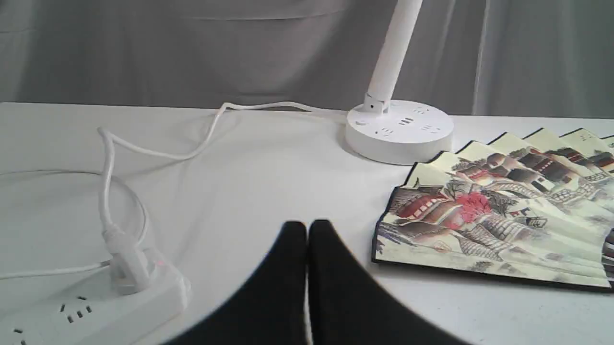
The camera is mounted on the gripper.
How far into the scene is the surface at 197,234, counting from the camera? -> I'd say 43.6 cm.
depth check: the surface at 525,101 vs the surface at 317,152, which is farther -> It would be the surface at 525,101.
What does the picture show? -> A robot gripper's view of a white table with a power strip, a round-based white post and a flat printed item.
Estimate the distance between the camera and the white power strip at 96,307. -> It's about 31.5 cm away.
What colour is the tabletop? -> White
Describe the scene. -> A white table holds a white power strip with a plug and cable at the left, and the round white base of an upright post at the back. On the right lies a flat, dark-edged item with a zigzag edge and printed pictures of buildings. Dark gripper fingers are visible at the bottom, and a grey surface is behind the table.
